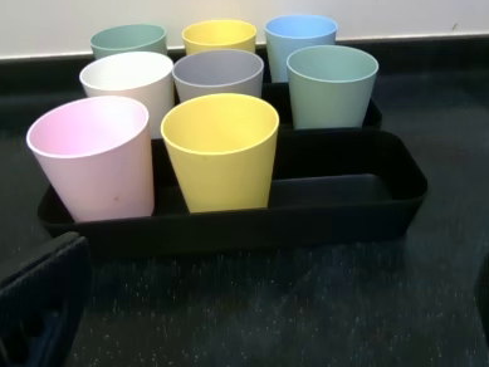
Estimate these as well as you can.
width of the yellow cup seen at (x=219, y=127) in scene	6 centimeters.
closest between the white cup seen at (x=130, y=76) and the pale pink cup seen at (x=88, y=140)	The pale pink cup.
